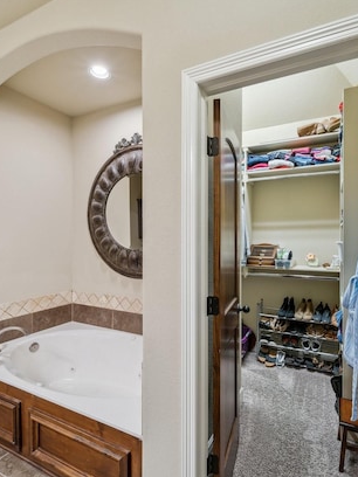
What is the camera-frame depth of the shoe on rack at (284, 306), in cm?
330.2
